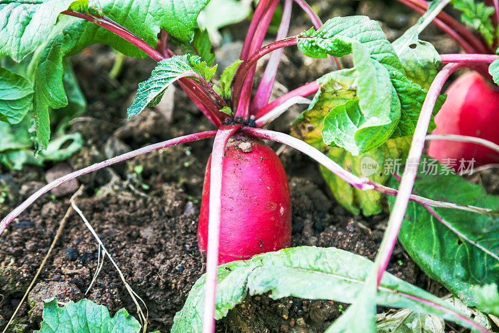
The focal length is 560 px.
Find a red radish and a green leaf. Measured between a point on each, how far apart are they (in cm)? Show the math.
Red radish: at (249, 201), depth ≈ 37.9 cm
Green leaf: at (299, 283), depth ≈ 30.6 cm
Gap in the image plane ≈ 4.8 cm
Depth gap = 37.9 − 30.6 = 7.3 cm
Straight-line distance = √(gap in the image plane² + depth gap²) = √(4.8² + 7.3²) = 8.7 cm
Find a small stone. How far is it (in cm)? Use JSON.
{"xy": [49, 293], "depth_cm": 36.5}
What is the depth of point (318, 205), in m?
0.45
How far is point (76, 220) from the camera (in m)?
0.43
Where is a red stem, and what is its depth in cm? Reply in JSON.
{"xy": [410, 170], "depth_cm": 31.5}
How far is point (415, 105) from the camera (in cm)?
34.8
